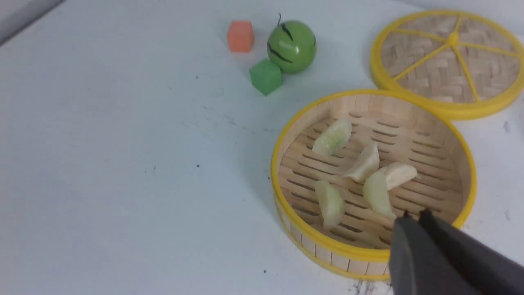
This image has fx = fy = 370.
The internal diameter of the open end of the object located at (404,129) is 210 mm.
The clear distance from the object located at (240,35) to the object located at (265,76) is 70 mm.
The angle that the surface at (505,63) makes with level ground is 14°.
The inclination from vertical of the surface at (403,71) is 79°.
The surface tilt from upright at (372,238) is 84°.
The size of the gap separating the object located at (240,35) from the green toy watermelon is 69 mm.
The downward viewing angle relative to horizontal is 53°.
